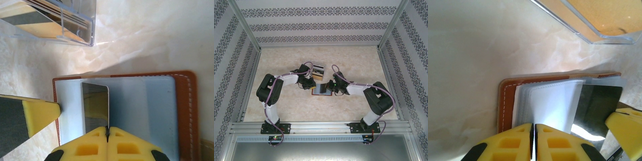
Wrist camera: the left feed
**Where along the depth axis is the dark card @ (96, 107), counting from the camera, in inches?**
4.9 inches

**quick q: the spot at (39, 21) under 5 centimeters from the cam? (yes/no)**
No

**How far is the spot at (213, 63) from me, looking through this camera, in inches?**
2.8 inches

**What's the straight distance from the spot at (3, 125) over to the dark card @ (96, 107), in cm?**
8.2 centimeters

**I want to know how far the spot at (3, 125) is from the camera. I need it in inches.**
4.7 inches

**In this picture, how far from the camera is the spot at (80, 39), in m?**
0.122 meters

